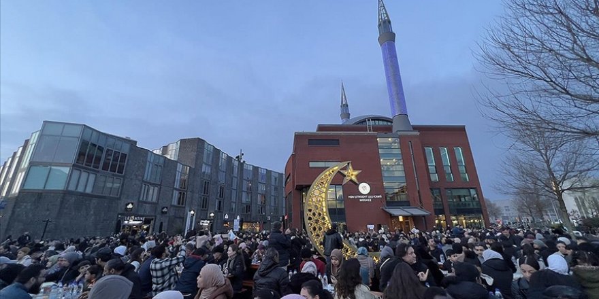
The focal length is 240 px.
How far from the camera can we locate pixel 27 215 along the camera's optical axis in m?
20.4

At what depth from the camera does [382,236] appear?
15.3 m

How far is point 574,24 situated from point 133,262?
38.3 feet

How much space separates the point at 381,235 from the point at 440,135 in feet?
102

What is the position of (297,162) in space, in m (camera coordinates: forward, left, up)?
(34.34, 0.35, -1.84)

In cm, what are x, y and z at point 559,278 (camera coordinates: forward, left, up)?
(340, -376, -186)

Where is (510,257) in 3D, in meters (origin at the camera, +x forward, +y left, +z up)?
(7.31, -6.55, -3.35)

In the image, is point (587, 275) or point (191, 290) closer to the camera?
point (587, 275)

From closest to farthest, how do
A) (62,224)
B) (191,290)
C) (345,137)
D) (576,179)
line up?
(191,290), (576,179), (62,224), (345,137)

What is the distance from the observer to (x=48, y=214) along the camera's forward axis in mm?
20812

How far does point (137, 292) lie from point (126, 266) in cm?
52

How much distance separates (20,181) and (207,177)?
81.9 feet

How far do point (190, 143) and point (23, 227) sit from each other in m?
24.5

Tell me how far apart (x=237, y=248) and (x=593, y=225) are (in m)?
37.5

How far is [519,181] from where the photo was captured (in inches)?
707

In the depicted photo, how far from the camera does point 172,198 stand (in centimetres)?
3647

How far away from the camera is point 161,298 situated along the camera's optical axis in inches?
101

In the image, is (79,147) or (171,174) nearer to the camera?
(79,147)

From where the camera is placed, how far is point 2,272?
409cm

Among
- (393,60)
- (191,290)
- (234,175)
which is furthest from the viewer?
(234,175)

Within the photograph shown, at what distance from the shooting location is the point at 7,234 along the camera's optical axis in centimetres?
1953

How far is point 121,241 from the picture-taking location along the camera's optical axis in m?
10.2

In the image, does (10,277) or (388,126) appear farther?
(388,126)
